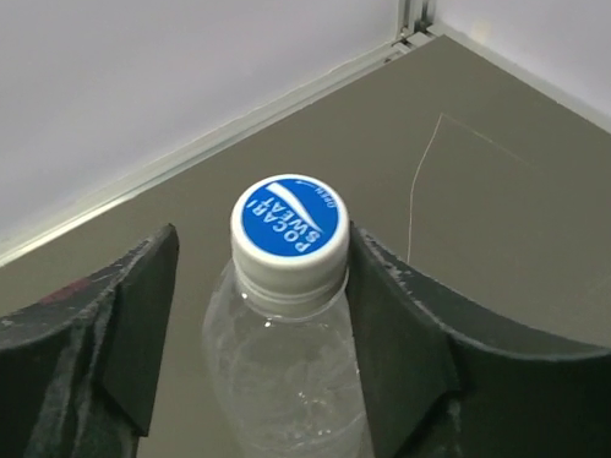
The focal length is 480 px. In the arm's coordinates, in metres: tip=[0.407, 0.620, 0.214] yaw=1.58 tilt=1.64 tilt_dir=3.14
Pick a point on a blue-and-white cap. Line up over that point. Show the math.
Blue-and-white cap: pixel (290, 219)
Spot straight below the gripper: (260, 236)
Offset right in the image ~ 0.011 m
Offset up in the image ~ -0.009 m, after correcting for the viewing angle (in raw pixels, the point is above the landing spot)
Image right, in the arm's axes = (cos(yaw), sin(yaw)) = (cos(1.58), sin(1.58)) = (-0.009, 1.000)
Image up, in the arm's axes = (-sin(yaw), cos(yaw)) = (-1.000, -0.009)
Move = offset right * image right + offset up * image up = 0.011 * (-0.009, 1.000) + (-0.009) * (-1.000, -0.009) = (0.009, 0.011) m
Target = tip + move = (0.407, 0.620) + (0.009, 0.011) = (0.416, 0.631) m
Length of the move = sqrt(0.009**2 + 0.011**2) = 0.014 m
Lined up before moving (within 0.02 m)? 0.014 < 0.02, so yes
